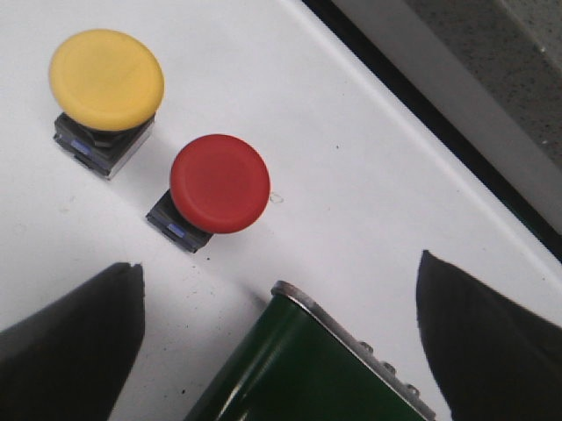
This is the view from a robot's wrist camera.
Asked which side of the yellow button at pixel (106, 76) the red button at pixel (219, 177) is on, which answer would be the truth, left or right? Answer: right
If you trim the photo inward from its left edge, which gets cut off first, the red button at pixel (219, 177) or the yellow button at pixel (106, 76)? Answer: the yellow button
